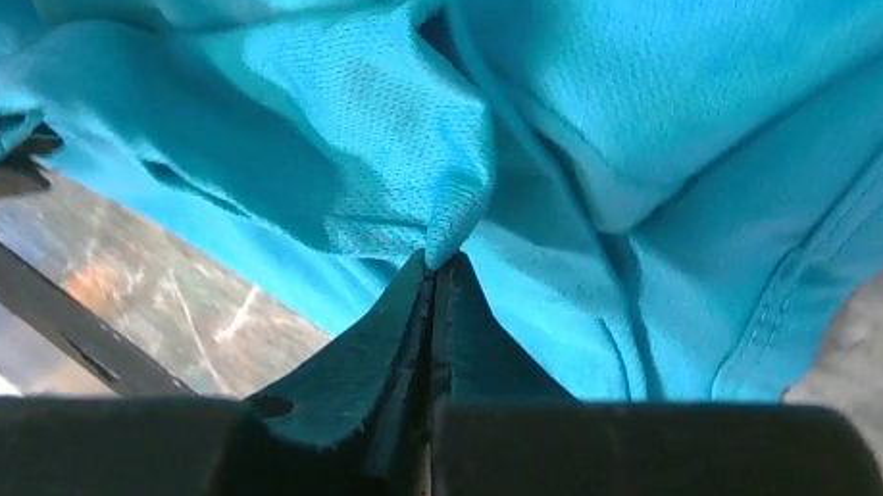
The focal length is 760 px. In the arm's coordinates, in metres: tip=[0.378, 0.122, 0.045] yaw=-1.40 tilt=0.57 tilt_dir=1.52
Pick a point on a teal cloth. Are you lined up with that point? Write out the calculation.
Teal cloth: at (658, 14)
Going straight down, the gripper lands at: (482, 217)
Error right in the image ~ 0.027 m
Error up in the image ~ 0.054 m
Image right, in the arm's axes = (cos(yaw), sin(yaw)) = (cos(-1.40), sin(-1.40)) = (0.170, -0.985)
Image up, in the arm's axes = (-sin(yaw), cos(yaw)) = (0.985, 0.170)
Move = error right * image right + error up * image up = 0.027 * (0.170, -0.985) + 0.054 * (0.985, 0.170) = (0.058, -0.017) m
New position = tip + move = (0.378, 0.122) + (0.058, -0.017) = (0.436, 0.105) m
Length of the move = sqrt(0.058**2 + (-0.017)**2) = 0.060 m
Lined up (within 0.02 m)? 0.060 >= 0.02, so no
